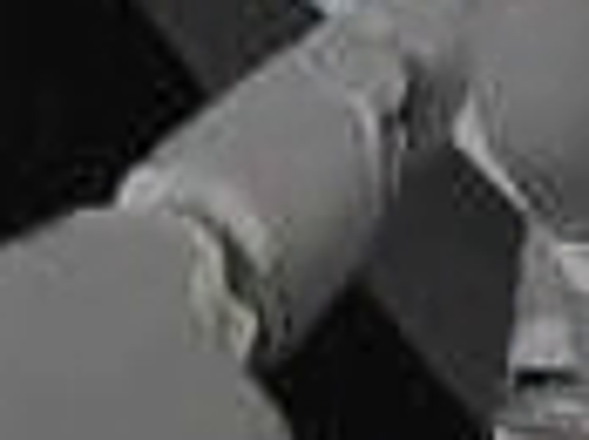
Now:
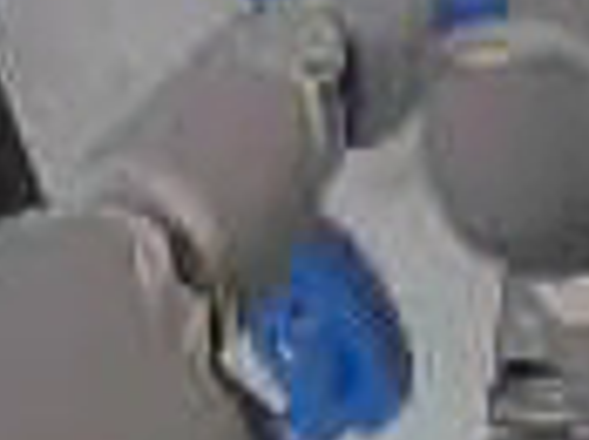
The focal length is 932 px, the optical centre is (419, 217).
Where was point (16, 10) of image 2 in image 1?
out of view
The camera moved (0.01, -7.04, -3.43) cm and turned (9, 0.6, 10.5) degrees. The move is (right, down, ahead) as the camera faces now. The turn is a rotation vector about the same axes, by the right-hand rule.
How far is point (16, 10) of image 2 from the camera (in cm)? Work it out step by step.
Match in image 1: out of view, so can't triangulate
Depth by eye ≈ 32.0 cm
